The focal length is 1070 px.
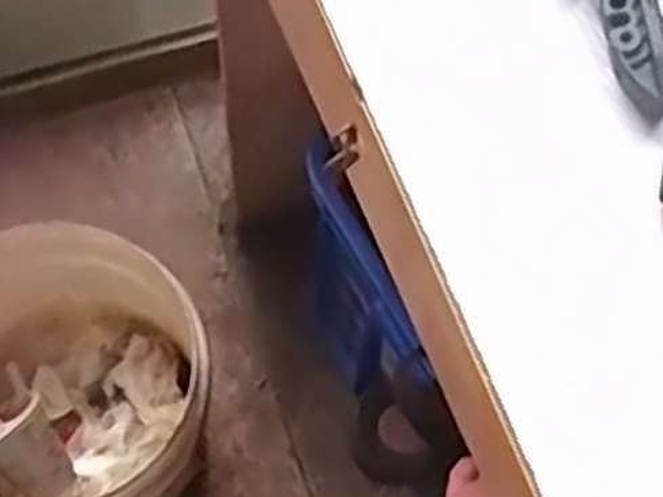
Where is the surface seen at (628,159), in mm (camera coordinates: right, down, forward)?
(116, -34, 425)

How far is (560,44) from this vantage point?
0.449m

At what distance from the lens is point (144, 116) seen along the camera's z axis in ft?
4.256

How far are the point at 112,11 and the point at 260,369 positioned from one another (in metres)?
0.521

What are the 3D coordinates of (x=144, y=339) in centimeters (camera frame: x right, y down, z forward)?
(-19.2, 9.5, 110.1)

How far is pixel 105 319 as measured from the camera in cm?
109.0

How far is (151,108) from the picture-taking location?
1299 millimetres

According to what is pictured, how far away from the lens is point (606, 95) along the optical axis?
43.5 centimetres

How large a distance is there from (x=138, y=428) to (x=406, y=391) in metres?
0.379

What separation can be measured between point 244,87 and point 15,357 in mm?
364

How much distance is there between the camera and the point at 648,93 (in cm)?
42.6

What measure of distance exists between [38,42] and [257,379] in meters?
0.563

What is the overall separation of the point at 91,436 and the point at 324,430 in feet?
0.815

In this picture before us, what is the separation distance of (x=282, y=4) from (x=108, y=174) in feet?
2.328

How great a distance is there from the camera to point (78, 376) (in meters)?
1.087

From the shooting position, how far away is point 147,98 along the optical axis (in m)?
1.309

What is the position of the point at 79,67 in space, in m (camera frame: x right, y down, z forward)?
(-0.297, -0.210, 1.296)

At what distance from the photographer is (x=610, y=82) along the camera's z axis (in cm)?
43.5
